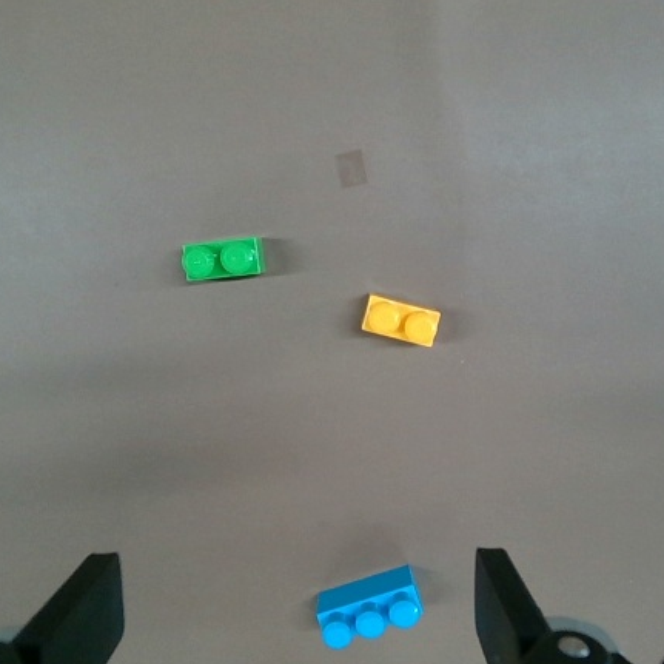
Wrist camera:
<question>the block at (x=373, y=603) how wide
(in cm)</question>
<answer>5.4 cm</answer>
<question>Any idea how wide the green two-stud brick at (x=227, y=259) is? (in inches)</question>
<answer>1.2 in</answer>
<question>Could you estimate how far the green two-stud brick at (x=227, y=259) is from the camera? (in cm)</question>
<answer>48.7 cm</answer>
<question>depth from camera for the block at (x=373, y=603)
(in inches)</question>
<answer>21.1 in</answer>
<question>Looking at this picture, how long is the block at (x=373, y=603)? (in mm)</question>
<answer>93 mm</answer>
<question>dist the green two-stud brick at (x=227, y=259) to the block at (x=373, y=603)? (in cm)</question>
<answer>33.1 cm</answer>
